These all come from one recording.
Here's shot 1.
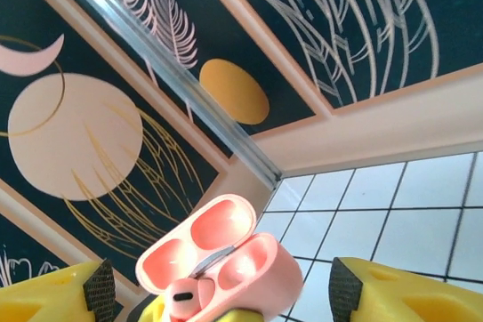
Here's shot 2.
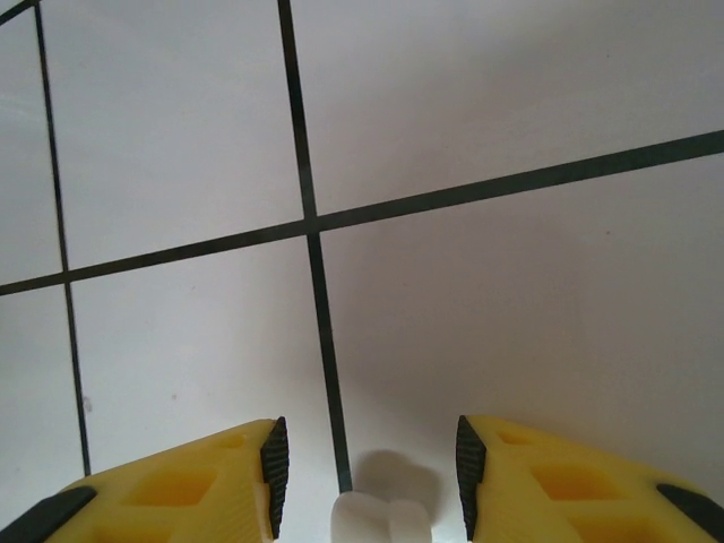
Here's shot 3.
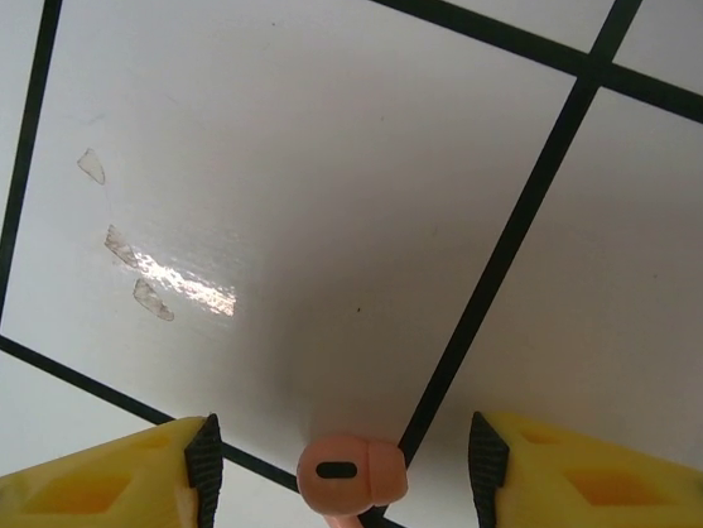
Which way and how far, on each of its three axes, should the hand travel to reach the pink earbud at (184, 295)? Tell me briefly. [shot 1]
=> 1.3 cm to the left, 4.1 cm down and 3.0 cm forward.
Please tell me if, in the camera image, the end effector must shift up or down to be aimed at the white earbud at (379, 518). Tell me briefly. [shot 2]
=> It has to go down to point at the white earbud at (379, 518).
